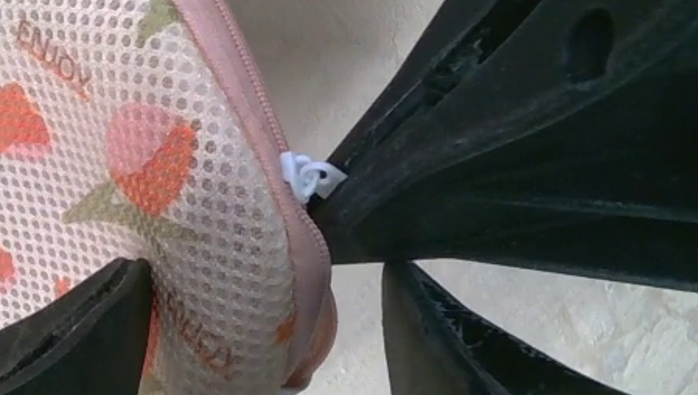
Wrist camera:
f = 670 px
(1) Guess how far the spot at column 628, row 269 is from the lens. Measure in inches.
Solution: 4.9 in
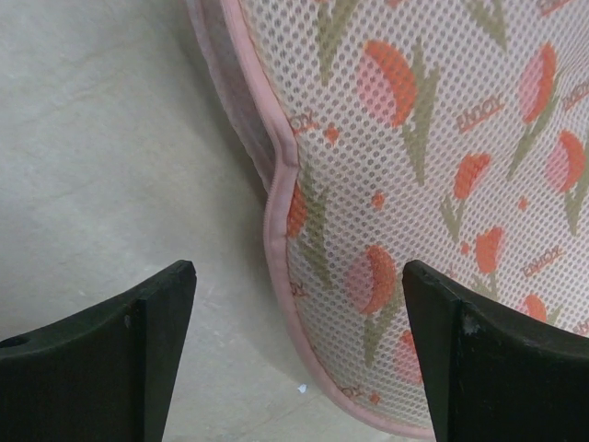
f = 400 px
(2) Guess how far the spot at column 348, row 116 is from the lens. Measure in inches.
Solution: 5.4 in
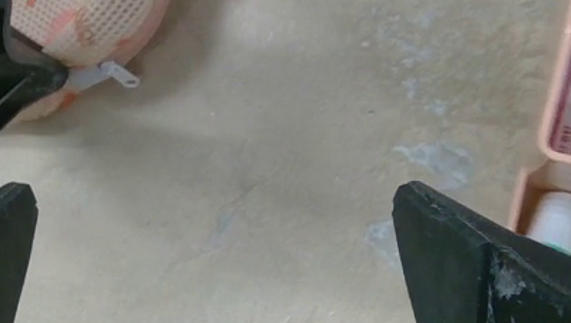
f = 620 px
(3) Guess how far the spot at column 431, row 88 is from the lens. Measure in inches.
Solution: 10.7 in
